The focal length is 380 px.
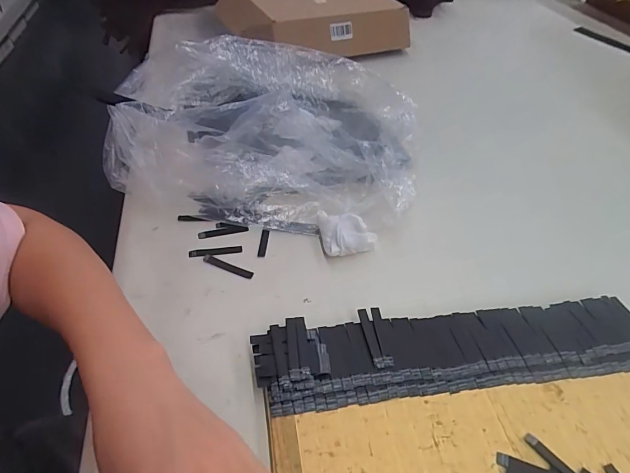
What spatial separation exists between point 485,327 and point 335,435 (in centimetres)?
18.5

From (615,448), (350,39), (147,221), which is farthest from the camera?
(350,39)

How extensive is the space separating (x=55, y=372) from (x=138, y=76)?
0.49 m

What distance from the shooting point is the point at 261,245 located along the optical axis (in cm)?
44.9

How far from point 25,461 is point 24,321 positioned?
309 millimetres

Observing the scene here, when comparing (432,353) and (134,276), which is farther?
(134,276)

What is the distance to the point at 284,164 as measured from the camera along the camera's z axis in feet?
1.55

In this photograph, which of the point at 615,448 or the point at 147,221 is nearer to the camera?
the point at 615,448

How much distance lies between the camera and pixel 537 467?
0.990 ft

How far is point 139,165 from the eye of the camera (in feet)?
1.55

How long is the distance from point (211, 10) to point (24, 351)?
2.890ft

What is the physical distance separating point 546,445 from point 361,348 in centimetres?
16.3

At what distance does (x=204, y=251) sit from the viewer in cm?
43.4

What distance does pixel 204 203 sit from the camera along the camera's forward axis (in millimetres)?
480

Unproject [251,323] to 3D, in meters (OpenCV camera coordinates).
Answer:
(-0.064, 0.087, 0.378)

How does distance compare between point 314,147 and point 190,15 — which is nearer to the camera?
point 314,147

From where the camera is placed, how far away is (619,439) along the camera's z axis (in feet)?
1.06

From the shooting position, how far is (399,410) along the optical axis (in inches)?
12.64

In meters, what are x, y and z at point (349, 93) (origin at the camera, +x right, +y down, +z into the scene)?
(0.055, -0.229, 0.612)

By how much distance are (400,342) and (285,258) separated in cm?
16.1

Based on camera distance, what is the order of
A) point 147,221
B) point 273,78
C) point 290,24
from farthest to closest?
1. point 290,24
2. point 273,78
3. point 147,221

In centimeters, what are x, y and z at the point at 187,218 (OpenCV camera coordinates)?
(-16.0, -2.3, 46.9)

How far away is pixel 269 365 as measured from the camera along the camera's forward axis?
32.6cm
